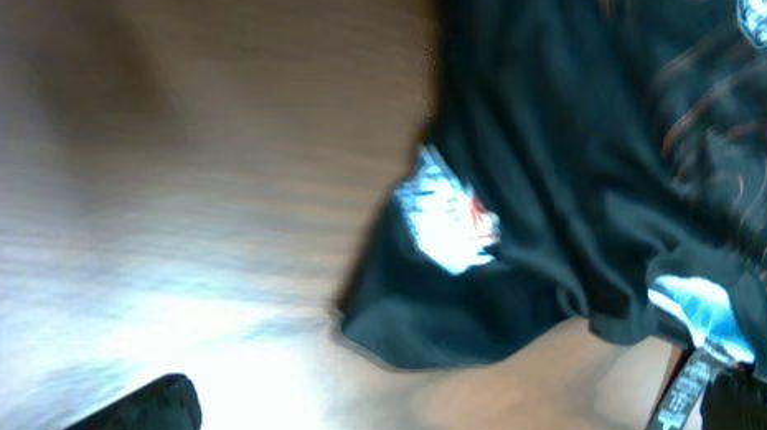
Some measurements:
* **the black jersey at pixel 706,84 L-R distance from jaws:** 11.5 centimetres to the right
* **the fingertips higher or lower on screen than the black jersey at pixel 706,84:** lower
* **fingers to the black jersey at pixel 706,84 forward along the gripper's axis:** 17.1 centimetres
